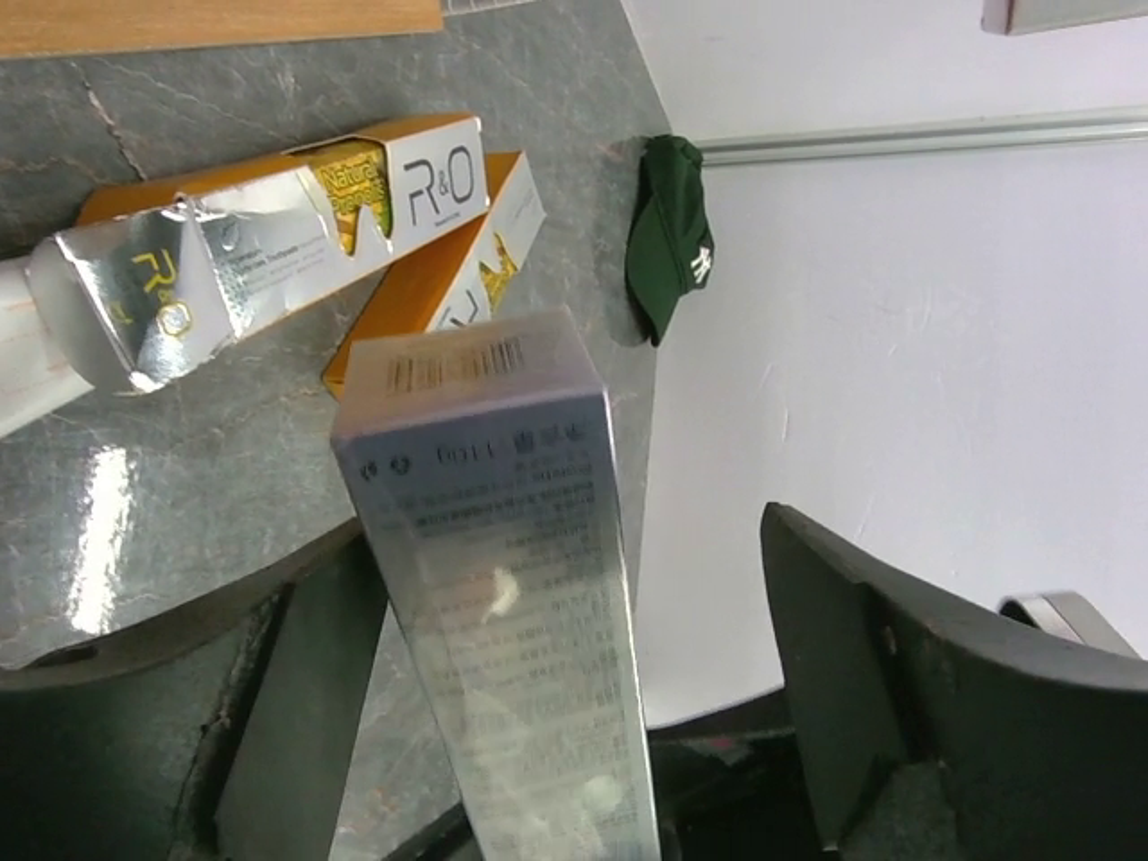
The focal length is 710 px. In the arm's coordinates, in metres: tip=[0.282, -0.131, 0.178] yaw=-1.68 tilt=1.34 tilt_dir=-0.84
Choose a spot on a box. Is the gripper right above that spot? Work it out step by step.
Box: pixel (472, 440)
Where the gripper would land: (42, 486)
Gap right in the image: about -0.052 m (measured in the arm's xy plane; from this camera angle, the point appears right of the landing spot)
Gap up in the image: about 0.021 m
Image right, in the arm's axes = (cos(yaw), sin(yaw)) = (cos(-1.68), sin(-1.68)) = (-0.109, -0.994)
Image up, in the arm's axes = (-sin(yaw), cos(yaw)) = (0.994, -0.109)
Move = gap right * image right + gap up * image up = -0.052 * (-0.109, -0.994) + 0.021 * (0.994, -0.109) = (0.027, 0.049) m
Target = tip + move = (0.282, -0.131) + (0.027, 0.049) = (0.309, -0.082) m
Length of the move = sqrt(0.027^2 + 0.049^2) = 0.056 m
Lined up (within 0.02 m)? 0.056 >= 0.02, so no
